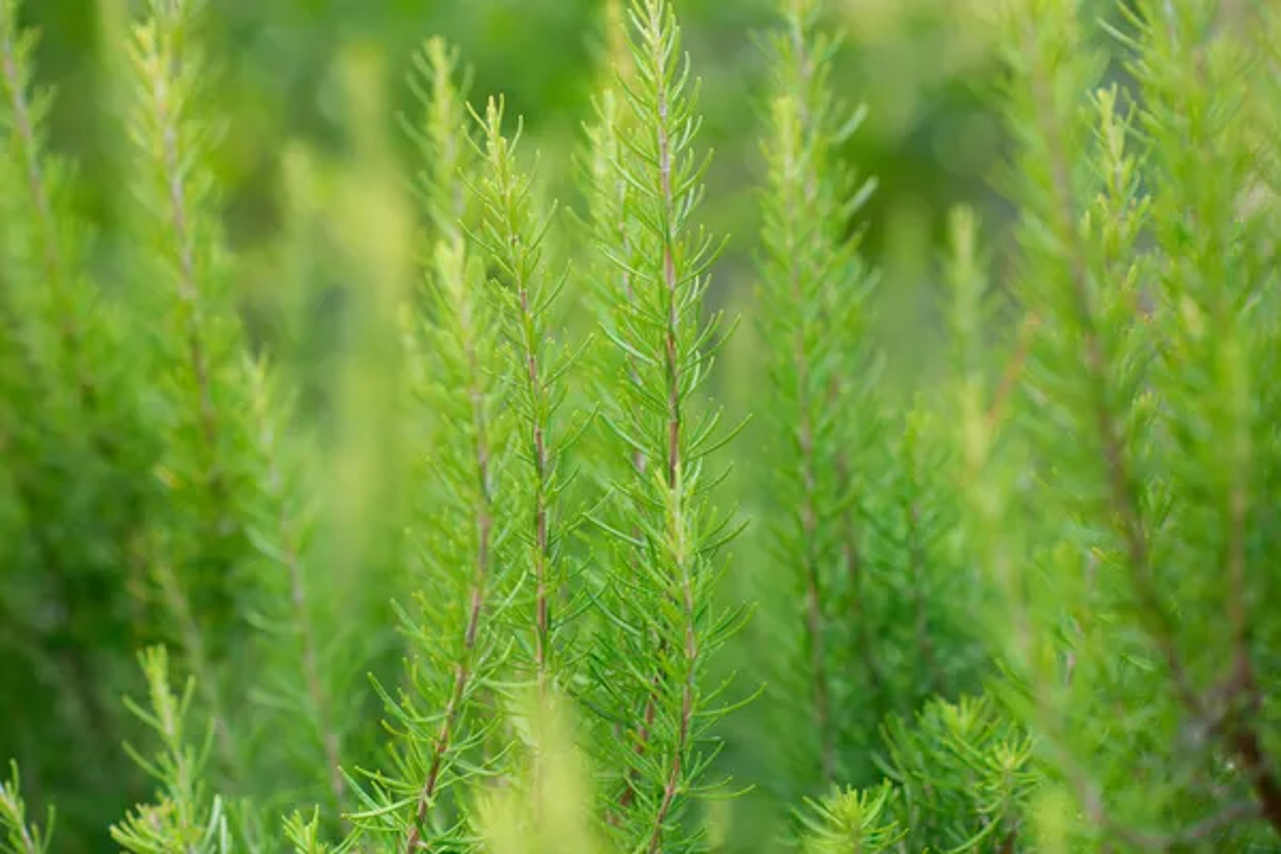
- the vertical sprig at pixel (530, 368) camera distance (millimeters): 487
- camera range to the point at (910, 530) (millimeters): 625
- Euclidean distance the point at (897, 528) to the vertical sprig at pixel (530, 368) (millimeters): 205
- depth of the point at (908, 513) (millimeters): 624
- the point at (299, 609) z-depth (millimeters): 635
- true distance the point at (910, 530) to the point at (299, 609) (millimeters): 218
- the point at (897, 528) range from camera (millimeters): 643
